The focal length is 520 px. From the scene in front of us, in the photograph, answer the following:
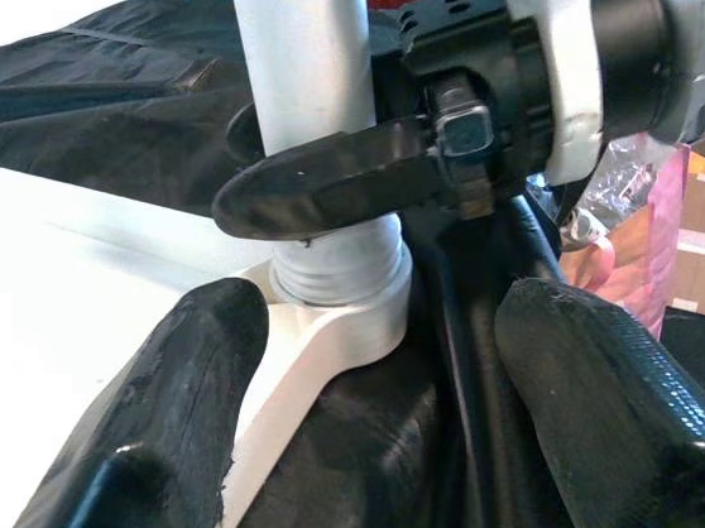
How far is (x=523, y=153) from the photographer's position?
0.14 meters

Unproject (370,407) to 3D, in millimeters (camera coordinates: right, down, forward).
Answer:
(6, 49, 175)

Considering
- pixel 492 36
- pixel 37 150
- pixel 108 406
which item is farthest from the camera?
pixel 37 150

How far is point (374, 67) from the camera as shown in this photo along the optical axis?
6.02 inches

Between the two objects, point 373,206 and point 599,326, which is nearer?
point 599,326

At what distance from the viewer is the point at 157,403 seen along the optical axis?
6.1 cm

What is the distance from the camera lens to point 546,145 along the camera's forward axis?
0.14 meters

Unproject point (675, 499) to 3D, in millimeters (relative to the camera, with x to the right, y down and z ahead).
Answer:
(36, 26, 57)

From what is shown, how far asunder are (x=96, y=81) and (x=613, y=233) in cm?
67.2

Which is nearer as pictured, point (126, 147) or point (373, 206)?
point (373, 206)

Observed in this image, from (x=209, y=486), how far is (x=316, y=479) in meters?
0.10

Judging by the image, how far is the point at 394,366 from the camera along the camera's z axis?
0.19 m

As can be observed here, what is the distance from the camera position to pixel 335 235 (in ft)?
0.55

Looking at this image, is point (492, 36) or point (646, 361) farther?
point (492, 36)

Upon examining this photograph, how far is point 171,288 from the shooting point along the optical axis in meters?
0.24

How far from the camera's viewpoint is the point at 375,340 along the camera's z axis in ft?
0.62

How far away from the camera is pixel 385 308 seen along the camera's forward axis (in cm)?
18.6

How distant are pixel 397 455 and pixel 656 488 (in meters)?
0.11

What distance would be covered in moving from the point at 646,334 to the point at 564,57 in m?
0.08

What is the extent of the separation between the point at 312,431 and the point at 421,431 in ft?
0.12

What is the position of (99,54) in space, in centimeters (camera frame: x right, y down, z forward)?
(-26.2, -21.6, 52.0)

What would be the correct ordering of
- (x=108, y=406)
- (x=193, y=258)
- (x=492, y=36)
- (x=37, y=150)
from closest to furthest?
(x=108, y=406)
(x=492, y=36)
(x=193, y=258)
(x=37, y=150)
